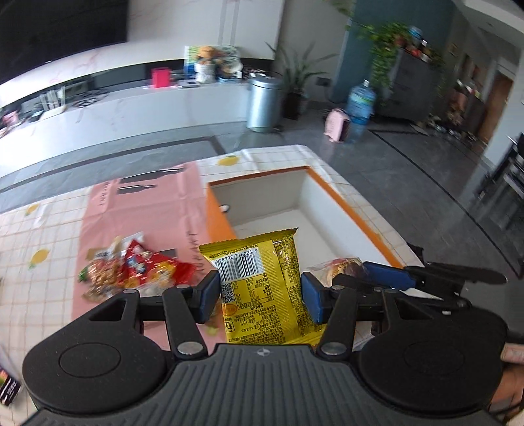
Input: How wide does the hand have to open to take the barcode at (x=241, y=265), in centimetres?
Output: 1.6 centimetres.
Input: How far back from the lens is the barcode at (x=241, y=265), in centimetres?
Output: 14.2 centimetres.
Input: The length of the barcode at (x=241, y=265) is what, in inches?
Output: 1.0 inches.
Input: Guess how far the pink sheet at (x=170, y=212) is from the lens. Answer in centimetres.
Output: 48.8 centimetres.
